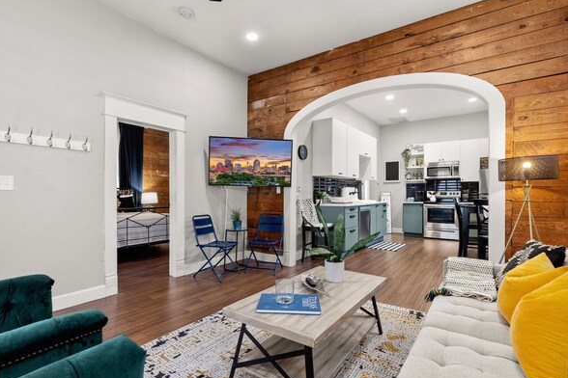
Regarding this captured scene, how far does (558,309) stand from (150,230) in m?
5.13

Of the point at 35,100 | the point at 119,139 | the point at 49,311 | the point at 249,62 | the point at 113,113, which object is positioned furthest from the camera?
the point at 119,139

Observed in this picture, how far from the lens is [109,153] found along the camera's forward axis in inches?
125

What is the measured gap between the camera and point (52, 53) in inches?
108

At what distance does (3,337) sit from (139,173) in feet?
23.5

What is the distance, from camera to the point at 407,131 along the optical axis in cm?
823

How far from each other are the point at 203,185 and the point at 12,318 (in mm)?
2954

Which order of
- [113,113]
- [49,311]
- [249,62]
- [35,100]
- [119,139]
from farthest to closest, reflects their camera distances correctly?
[119,139]
[249,62]
[113,113]
[35,100]
[49,311]

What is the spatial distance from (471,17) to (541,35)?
0.68 meters

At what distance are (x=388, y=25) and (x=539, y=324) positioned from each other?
3566mm

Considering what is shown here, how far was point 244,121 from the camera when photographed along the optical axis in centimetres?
508

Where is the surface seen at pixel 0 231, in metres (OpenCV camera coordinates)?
(-2.49, 0.38, 2.44)

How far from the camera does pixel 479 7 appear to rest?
3.17 m

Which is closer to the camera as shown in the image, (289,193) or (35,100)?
(35,100)

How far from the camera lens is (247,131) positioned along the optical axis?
5116mm

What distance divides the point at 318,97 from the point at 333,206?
6.84ft

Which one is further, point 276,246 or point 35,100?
point 276,246

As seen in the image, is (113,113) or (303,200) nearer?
(113,113)

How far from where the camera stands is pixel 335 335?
2.18 metres

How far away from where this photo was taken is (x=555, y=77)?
277 centimetres

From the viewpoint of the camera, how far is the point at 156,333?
7.81 feet

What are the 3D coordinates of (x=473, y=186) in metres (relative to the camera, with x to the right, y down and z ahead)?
(4.65, -0.06, 7.17)

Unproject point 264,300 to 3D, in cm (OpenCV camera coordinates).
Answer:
(-13, 72, 185)
